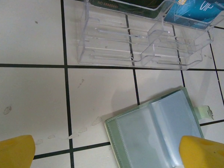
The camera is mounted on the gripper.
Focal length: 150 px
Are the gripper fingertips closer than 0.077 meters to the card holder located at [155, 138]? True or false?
false
